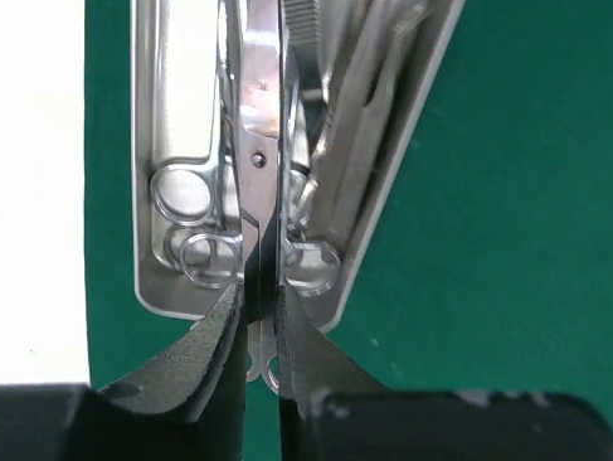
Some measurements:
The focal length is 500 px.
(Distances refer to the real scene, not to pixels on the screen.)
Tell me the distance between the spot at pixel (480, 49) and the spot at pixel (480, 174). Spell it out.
Five centimetres
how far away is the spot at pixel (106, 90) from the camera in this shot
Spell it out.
Eighteen centimetres
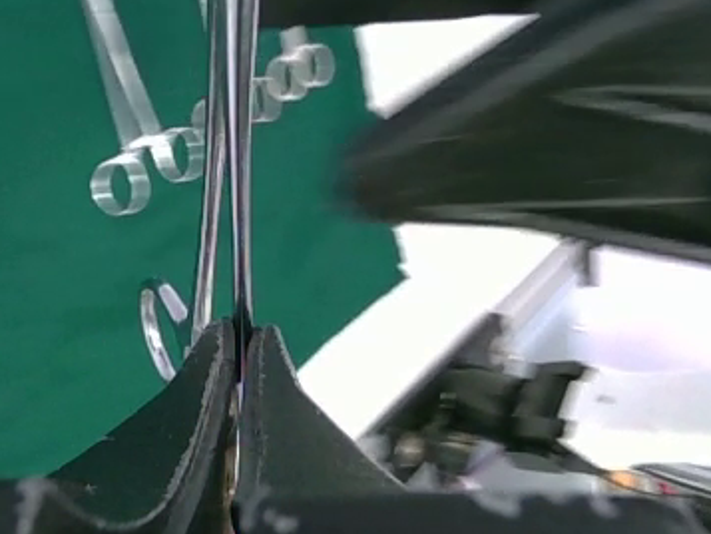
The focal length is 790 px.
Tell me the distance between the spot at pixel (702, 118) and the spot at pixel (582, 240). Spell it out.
Three centimetres
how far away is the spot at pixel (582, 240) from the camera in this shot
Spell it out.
Fourteen centimetres
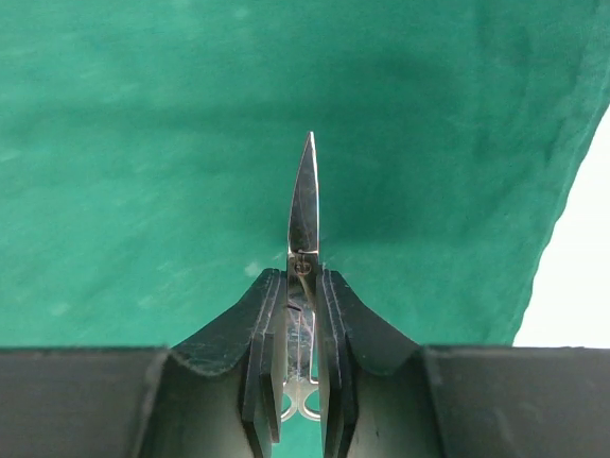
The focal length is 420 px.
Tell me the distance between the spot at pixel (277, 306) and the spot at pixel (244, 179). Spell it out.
Five centimetres
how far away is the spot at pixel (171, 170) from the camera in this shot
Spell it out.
Fourteen centimetres
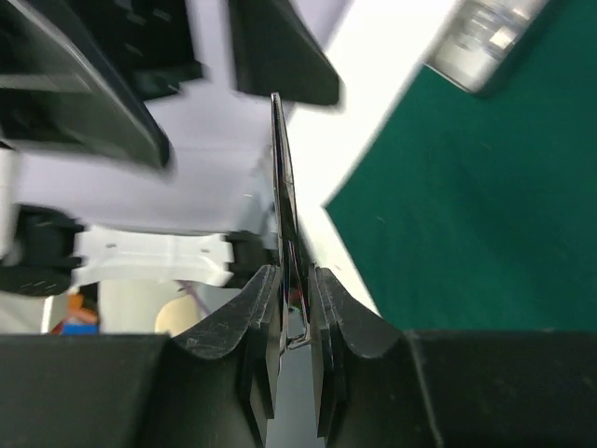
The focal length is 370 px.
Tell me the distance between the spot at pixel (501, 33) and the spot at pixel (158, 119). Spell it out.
Fifty-seven centimetres
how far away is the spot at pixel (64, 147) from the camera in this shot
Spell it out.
Thirteen centimetres
